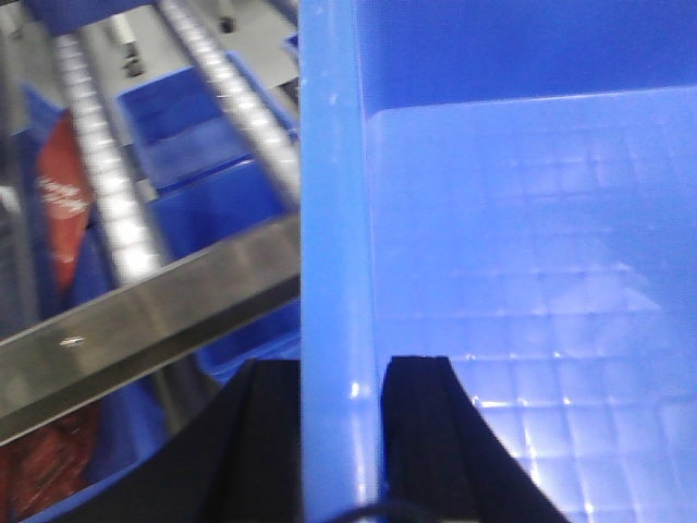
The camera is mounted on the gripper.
Q1. Tell me if pixel x=670, y=40 is beyond 50 centimeters from the camera.
A1. no

Q2. Pixel x=280, y=133 — depth?
A2. Around 55.2 centimeters.

Q3. How far from the camera would you say pixel x=414, y=477 is?
A3. I'd say 7.6 centimeters.

Q4. depth from camera for pixel x=120, y=268
A4. Roughly 42.7 centimeters.

Q5. Which lies at a shorter distance from the camera: pixel x=310, y=438 or pixel x=504, y=219?
A5. pixel x=310, y=438

Q6. the depth at pixel x=257, y=473?
A6. I'd say 7.9 centimeters.

Q7. How far would I have to move to get from pixel x=120, y=268 to pixel x=670, y=40 in a straight line?
A7. The distance is about 40.1 centimeters.

